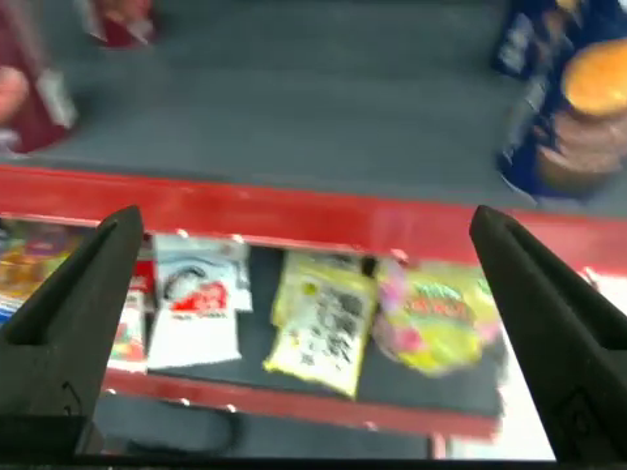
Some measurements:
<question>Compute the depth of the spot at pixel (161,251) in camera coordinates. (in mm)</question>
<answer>Maybe 707 millimeters.</answer>
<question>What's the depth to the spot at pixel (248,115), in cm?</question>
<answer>33.6 centimeters or so.</answer>
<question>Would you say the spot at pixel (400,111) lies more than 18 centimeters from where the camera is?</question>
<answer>yes</answer>
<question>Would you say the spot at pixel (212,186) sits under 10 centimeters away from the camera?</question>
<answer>no</answer>
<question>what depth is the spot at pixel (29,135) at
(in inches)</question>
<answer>Maybe 11.0 inches.</answer>
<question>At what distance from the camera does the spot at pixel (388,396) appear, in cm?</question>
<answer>I'd estimate 65.0 centimeters.</answer>
